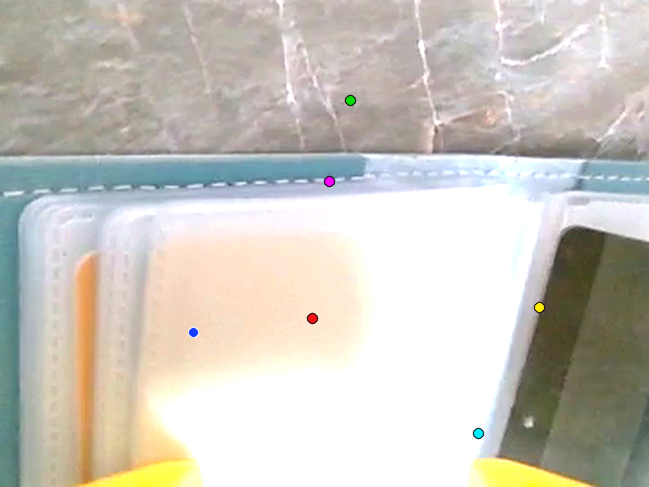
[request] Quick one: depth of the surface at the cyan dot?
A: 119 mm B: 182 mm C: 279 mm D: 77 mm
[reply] A: 119 mm
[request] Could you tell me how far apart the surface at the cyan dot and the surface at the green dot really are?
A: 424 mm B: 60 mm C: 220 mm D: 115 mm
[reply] B: 60 mm
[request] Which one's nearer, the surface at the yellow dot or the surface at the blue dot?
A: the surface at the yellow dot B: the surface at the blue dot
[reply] B: the surface at the blue dot
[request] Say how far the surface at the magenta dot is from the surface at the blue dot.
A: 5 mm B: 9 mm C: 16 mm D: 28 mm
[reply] D: 28 mm
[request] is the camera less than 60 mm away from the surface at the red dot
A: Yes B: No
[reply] B: No
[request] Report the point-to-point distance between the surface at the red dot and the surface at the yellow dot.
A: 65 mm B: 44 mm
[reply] B: 44 mm
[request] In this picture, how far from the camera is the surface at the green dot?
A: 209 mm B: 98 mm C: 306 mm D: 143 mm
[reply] B: 98 mm
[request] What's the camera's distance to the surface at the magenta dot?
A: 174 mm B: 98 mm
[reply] B: 98 mm
